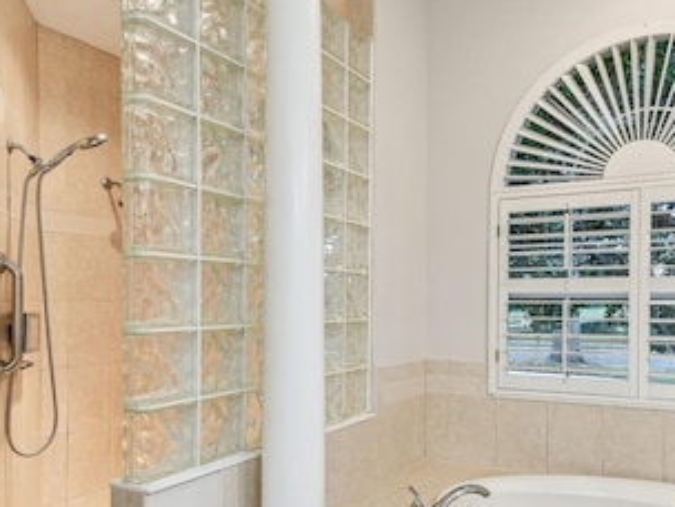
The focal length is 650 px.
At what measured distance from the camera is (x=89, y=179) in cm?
323

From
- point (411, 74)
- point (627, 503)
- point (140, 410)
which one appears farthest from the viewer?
point (411, 74)

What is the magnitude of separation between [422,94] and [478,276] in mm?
901

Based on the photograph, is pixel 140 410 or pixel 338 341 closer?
pixel 140 410

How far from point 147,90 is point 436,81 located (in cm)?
172

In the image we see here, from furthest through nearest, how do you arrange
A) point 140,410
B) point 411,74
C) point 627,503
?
point 411,74, point 627,503, point 140,410

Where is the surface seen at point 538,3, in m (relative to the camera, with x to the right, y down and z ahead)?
(0.89, -1.09, 2.89)

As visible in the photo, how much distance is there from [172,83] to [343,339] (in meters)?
1.08

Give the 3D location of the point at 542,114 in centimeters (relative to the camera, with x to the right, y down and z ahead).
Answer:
(90, -60, 284)

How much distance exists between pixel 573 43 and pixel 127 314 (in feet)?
7.10

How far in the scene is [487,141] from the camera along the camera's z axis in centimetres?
297

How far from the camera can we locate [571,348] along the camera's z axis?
2.70 m

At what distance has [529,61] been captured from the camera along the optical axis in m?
2.89

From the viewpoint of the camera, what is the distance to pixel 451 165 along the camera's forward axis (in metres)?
3.04

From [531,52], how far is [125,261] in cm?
204

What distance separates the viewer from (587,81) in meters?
2.75

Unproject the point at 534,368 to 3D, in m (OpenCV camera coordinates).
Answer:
(0.87, 0.51, 2.79)

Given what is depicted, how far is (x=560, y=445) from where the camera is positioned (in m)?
2.69

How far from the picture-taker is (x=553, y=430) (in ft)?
8.89

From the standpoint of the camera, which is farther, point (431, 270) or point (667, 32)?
point (431, 270)

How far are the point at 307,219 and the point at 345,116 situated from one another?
0.73 meters

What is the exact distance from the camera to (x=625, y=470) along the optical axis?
8.35 ft

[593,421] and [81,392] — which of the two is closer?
[593,421]
